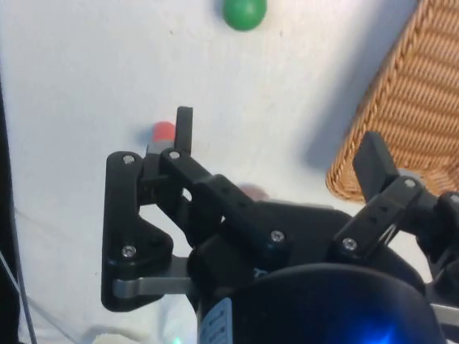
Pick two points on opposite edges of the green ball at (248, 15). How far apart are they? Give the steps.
Actual span ≈ 3.8 cm
Endpoints: (223, 15), (264, 15)
Span in the image = 264 − 223 = 41 px
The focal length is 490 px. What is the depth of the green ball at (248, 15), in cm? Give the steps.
Distance = focal length × actual span ÷ span in the image = 490 × 3.8 ÷ 41 = 45.4 cm
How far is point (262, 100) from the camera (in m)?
0.564
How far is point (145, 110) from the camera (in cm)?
57.8
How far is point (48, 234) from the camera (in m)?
0.721
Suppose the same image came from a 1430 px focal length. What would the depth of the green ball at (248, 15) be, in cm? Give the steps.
Distance = focal length × actual span ÷ span in the image = 1430 × 3.8 ÷ 41 = 132.5 cm
